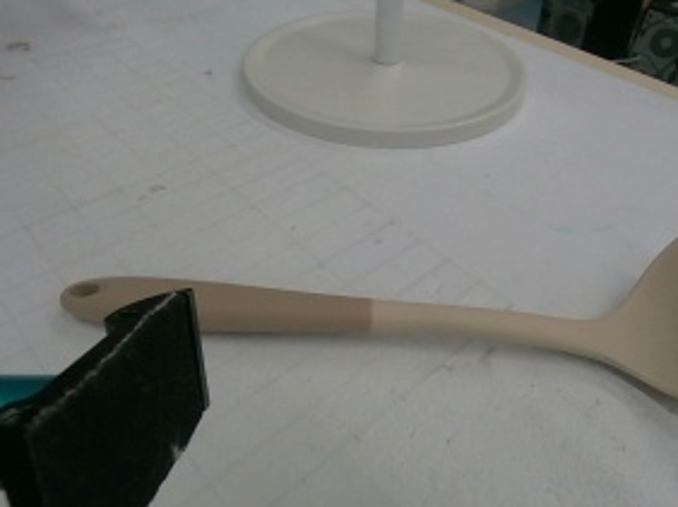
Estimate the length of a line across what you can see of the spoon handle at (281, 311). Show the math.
Actual size ≈ 22.2 cm
Endpoints: (61, 298), (601, 331)
Apparent size = √((601 - 61)² + (331 - 298)²) = 541 px
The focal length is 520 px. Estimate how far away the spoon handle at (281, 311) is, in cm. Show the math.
Depth = focal length × actual size / apparent size = 520 × 22.2 / 541 = 21.3 cm
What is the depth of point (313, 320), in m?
0.210
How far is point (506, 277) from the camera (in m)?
0.251
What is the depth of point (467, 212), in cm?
28.4
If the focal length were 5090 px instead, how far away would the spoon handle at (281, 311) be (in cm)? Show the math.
Depth = focal length × actual size / apparent size = 5090 × 22.2 / 541 = 208.9 cm
